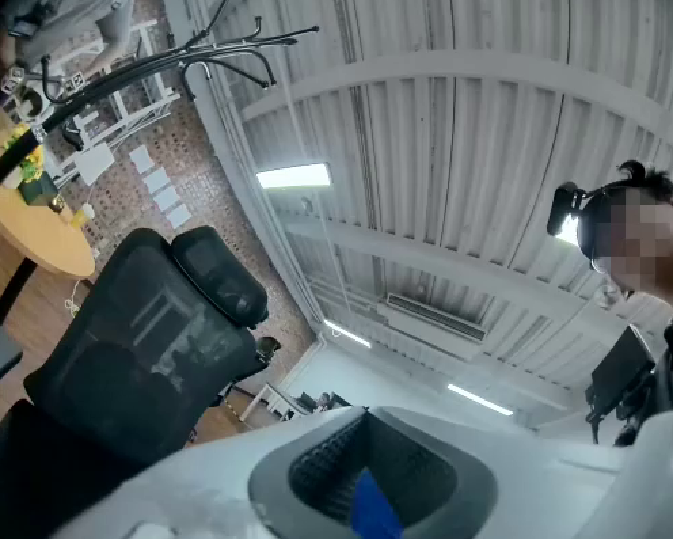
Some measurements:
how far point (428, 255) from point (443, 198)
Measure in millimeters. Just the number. 575
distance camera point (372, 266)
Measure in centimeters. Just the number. 279.1
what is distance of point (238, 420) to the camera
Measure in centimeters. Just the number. 220.9
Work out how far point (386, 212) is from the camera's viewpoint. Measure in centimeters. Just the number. 217.1
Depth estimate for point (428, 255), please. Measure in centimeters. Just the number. 193.6
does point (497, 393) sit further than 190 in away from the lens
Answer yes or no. no
